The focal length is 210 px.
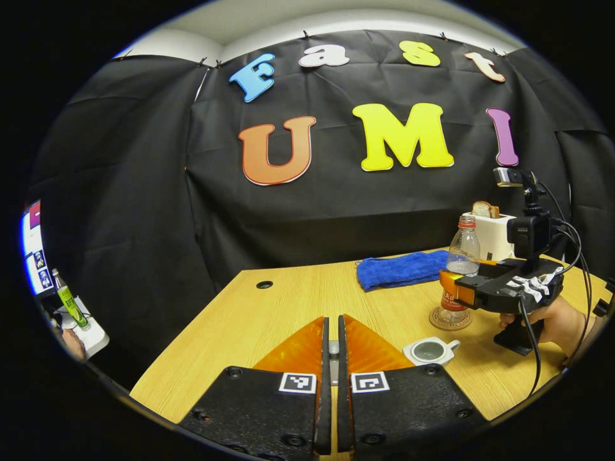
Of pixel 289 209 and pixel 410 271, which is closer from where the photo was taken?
pixel 410 271

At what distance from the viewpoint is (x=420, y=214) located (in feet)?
2.04

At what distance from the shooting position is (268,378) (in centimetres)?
6.3

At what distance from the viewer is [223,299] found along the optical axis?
1.688 ft

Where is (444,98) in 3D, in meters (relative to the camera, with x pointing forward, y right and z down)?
(0.503, 0.513, -0.606)

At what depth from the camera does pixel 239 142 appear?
721mm

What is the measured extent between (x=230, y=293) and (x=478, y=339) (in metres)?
0.62

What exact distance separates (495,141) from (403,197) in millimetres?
517

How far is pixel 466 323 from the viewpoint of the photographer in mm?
261

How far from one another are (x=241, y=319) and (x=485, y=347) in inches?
19.32

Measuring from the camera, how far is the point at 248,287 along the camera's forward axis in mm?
590

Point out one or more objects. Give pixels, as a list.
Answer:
- lid knob [333,349]

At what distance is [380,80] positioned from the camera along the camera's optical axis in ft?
1.84

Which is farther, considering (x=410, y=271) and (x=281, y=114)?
(x=281, y=114)

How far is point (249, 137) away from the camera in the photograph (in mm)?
713

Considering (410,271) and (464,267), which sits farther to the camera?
(410,271)

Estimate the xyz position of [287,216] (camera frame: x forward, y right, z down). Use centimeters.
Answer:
(70.9, -6.9, -5.7)

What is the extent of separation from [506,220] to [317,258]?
2.169 ft
